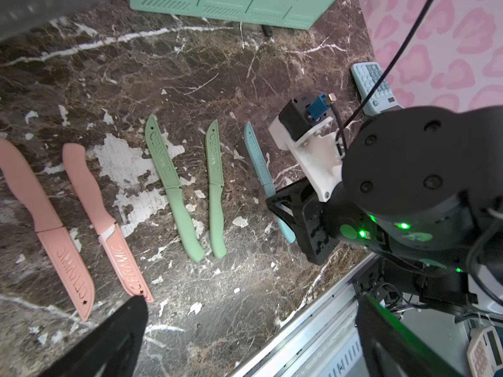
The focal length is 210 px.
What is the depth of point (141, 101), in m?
0.252
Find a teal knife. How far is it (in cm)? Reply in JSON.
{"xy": [252, 146], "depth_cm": 32.0}
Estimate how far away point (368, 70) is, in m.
0.505
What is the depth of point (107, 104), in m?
0.234
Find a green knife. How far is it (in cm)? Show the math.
Location: (157, 148)
Opposite edges: (148, 120), (198, 262)
Span in the image = sqrt((198 - 148)**2 + (262 - 120)**2) = 151 px
True span ~ 16.6 cm
Distance = focal length * true span / span in the image = 210 * 16.6 / 151 = 23.1 cm
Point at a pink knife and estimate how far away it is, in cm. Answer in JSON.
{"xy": [23, 183], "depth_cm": 18.8}
